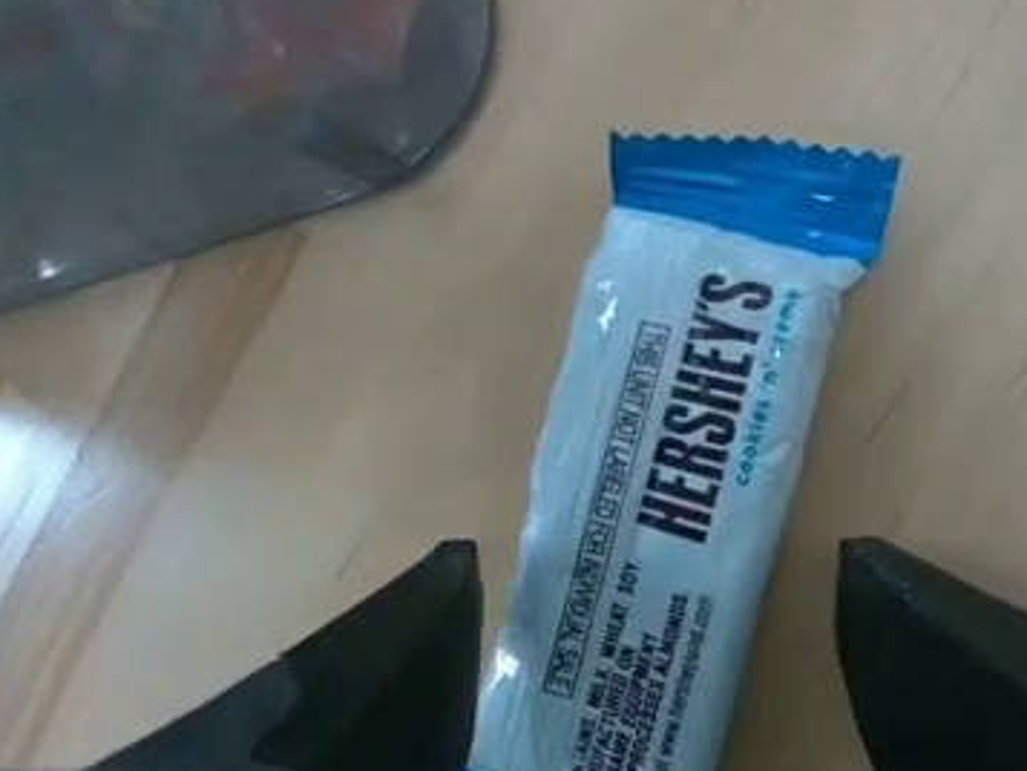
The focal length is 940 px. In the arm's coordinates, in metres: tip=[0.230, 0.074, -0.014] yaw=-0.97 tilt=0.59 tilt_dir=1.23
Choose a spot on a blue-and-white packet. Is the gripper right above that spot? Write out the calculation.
Blue-and-white packet: pixel (686, 507)
Going straight down, the gripper lands at: (666, 579)
Offset right in the image ≈ 0.007 m
Offset up in the image ≈ 0.009 m
Image right, in the arm's axes = (cos(yaw), sin(yaw)) = (cos(-0.97), sin(-0.97)) = (0.565, -0.825)
Image up, in the arm's axes = (-sin(yaw), cos(yaw)) = (0.825, 0.565)
Move = offset right · image right + offset up · image up = 0.007 · (0.565, -0.825) + 0.009 · (0.825, 0.565) = (0.011, -0.001) m
Goal = tip + move = (0.230, 0.074) + (0.011, -0.001) = (0.241, 0.073) m
Distance to move = √(0.011² + (-0.001)²) = 0.011 m
Lined up (within 0.02 m)? 0.011 < 0.02, so yes
